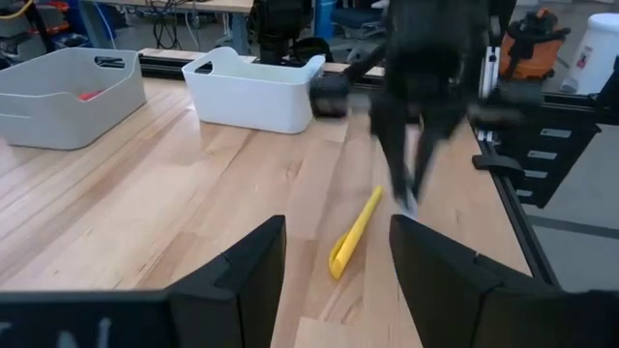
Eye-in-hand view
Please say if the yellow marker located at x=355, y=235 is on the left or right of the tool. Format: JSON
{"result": "right"}

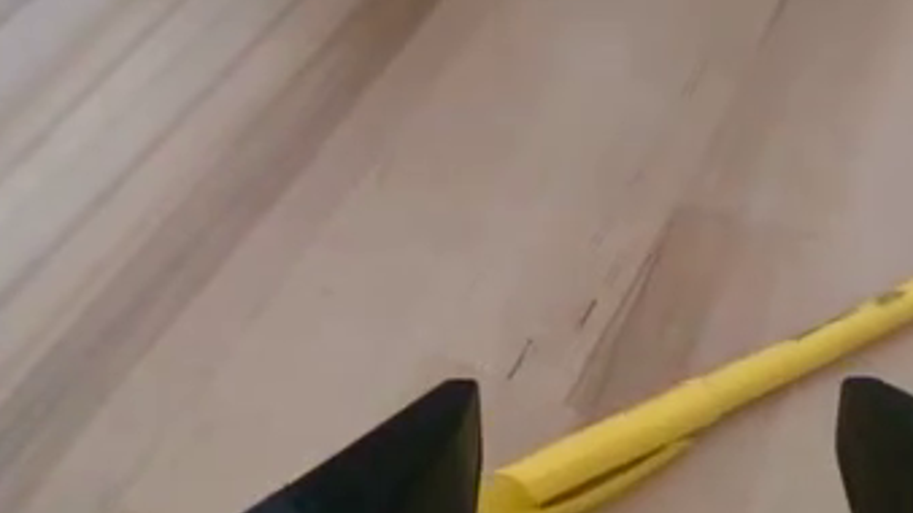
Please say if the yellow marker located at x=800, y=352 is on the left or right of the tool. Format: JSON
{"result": "right"}

